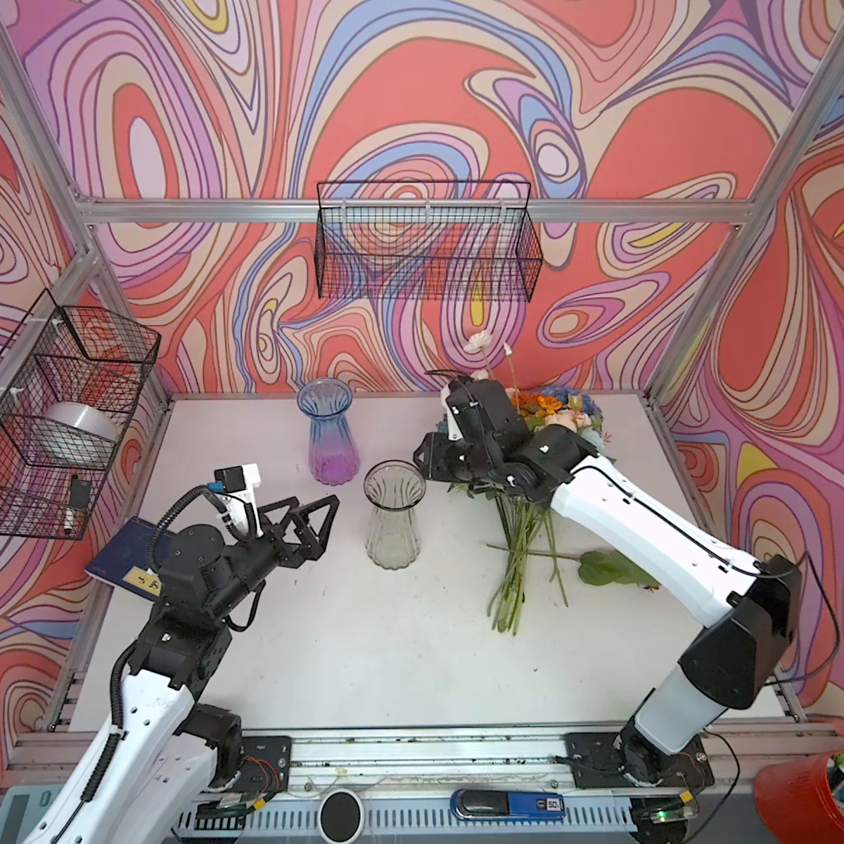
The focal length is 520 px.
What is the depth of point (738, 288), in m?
1.004
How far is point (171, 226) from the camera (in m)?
0.960
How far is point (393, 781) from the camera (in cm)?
73.6
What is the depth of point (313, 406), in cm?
96.5
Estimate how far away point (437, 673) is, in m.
0.839
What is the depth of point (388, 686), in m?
0.822
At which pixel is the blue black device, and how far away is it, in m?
(474, 804), 0.665 m
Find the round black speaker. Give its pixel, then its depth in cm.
(340, 813), 66.3 cm
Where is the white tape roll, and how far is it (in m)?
(80, 434), 0.713 m
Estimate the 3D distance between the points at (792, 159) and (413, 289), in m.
0.675
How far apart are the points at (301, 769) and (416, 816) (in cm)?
17.6
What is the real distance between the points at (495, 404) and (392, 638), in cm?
48.5
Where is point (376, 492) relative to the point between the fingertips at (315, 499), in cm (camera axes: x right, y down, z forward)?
8.3, 0.2, 12.3
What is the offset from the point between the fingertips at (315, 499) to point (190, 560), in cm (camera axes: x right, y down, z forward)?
-10.4, 4.2, -18.7
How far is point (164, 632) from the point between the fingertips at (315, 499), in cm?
25.1
